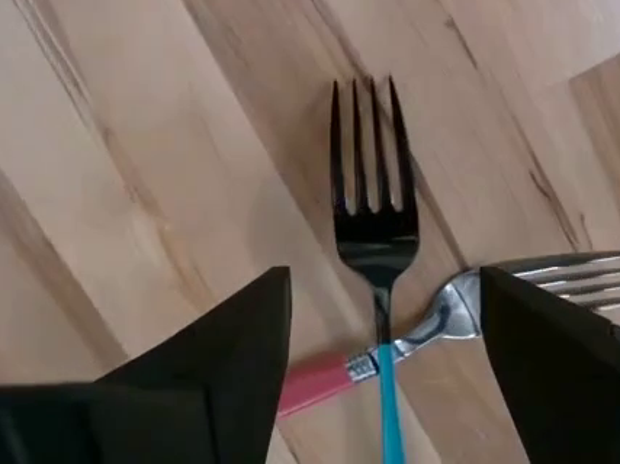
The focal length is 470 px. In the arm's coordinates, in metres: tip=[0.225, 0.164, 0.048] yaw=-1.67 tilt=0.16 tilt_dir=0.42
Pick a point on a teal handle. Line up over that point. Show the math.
Teal handle: pixel (389, 415)
Going straight down, the gripper lands at: (388, 231)
Error right in the picture ≈ 0.003 m
Error up in the picture ≈ -0.077 m
Picture right, in the arm's axes = (cos(yaw), sin(yaw)) = (cos(-1.67), sin(-1.67)) = (-0.099, -0.995)
Picture up, in the arm's axes = (-sin(yaw), cos(yaw)) = (0.995, -0.099)
Move = error right × picture right + error up × picture up = 0.003 × (-0.099, -0.995) + (-0.077) × (0.995, -0.099) = (-0.077, 0.005) m
Target = tip + move = (0.225, 0.164) + (-0.077, 0.005) = (0.148, 0.169) m
Length of the move = √((-0.077)² + 0.005²) = 0.077 m
Lined up before moving (within 0.02 m)? 0.077 ≥ 0.02, so no
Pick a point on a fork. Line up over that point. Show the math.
Fork: pixel (373, 232)
Going straight down, the gripper lands at: (388, 231)
Error right in the picture ≈ -0.005 m
Error up in the picture ≈ 0.000 m
Picture right, in the arm's axes = (cos(yaw), sin(yaw)) = (cos(-1.67), sin(-1.67)) = (-0.099, -0.995)
Picture up, in the arm's axes = (-sin(yaw), cos(yaw)) = (0.995, -0.099)
Move = error right × picture right + error up × picture up = -0.005 × (-0.099, -0.995) + 0.000 × (0.995, -0.099) = (0.000, 0.005) m
Target = tip + move = (0.225, 0.164) + (0.000, 0.005) = (0.225, 0.169) m
Length of the move = √(0.000² + 0.005²) = 0.005 m
Lined up before moving (within 0.02 m)? 0.005 < 0.02, so yes
